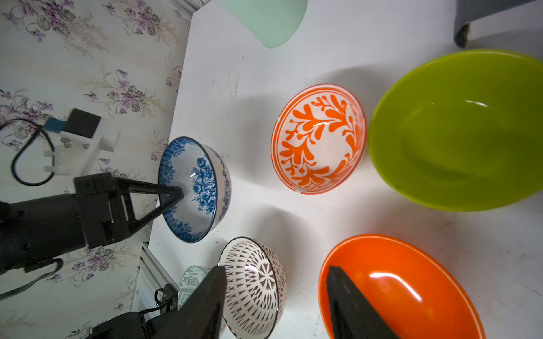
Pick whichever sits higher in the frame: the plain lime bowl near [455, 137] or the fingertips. The plain lime bowl near [455, 137].
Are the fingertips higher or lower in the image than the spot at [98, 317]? Higher.
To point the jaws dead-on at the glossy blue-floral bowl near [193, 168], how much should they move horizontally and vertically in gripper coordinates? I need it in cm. 11.4 centimetres left and 3.2 centimetres down.
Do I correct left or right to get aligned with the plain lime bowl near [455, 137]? Right.
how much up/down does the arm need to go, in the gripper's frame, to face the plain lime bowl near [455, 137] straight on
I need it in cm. 3.6 centimetres up.
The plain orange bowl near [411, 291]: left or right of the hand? Right.
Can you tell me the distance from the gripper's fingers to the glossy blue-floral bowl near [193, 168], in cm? 21.3 centimetres.
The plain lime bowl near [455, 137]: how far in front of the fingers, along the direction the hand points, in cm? 10.1 centimetres.
